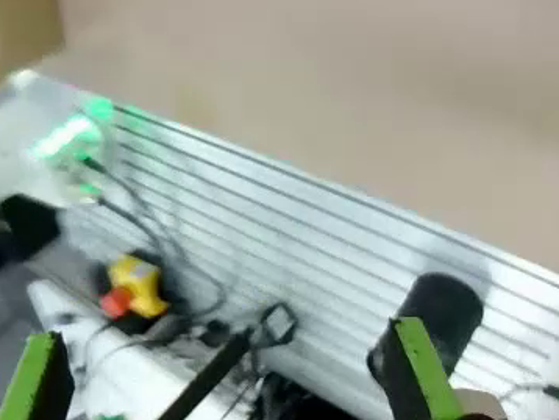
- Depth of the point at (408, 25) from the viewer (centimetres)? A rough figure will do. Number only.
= 27
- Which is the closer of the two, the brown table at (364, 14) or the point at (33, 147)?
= brown table at (364, 14)
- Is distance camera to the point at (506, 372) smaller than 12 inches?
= nope
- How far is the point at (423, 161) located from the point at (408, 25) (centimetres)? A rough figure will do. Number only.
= 8
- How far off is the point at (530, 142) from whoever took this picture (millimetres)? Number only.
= 265
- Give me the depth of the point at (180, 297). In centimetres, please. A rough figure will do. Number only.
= 88
